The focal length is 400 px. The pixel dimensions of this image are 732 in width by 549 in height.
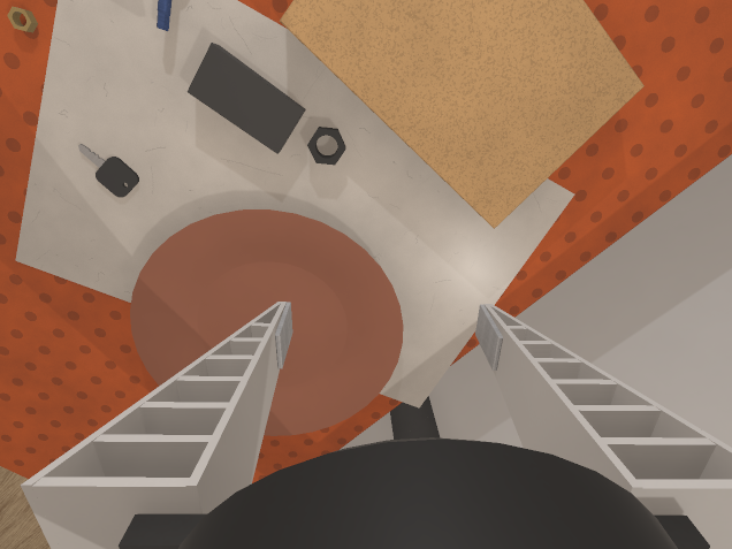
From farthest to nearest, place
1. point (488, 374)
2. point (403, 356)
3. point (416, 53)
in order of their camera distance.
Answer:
point (488, 374)
point (403, 356)
point (416, 53)

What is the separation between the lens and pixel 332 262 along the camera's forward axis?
34.7cm

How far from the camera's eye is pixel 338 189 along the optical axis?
33.1 cm

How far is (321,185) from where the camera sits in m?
0.329

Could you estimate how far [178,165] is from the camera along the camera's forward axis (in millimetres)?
316

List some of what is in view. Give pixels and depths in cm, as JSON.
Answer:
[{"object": "box", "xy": [475, 82], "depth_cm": 27.2}, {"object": "plate", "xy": [257, 274], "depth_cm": 35.6}, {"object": "key", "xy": [112, 173], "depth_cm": 31.3}, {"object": "nut", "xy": [327, 158], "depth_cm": 30.7}, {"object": "block", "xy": [245, 98], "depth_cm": 28.1}]

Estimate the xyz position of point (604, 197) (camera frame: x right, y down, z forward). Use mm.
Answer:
(208, -67, 346)

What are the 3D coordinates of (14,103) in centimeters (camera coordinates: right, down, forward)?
(-25.9, -12.6, 29.2)

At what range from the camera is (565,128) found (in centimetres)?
28.8

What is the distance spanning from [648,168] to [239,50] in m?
0.341

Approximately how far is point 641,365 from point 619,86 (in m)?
0.356

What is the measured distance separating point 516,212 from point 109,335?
0.395m

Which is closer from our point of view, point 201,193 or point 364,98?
point 364,98

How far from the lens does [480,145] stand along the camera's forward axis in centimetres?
29.0

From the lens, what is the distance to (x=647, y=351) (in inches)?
19.34

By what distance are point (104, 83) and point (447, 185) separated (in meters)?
0.270

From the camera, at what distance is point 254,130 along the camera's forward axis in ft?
0.952

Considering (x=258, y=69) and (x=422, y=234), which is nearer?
(x=258, y=69)
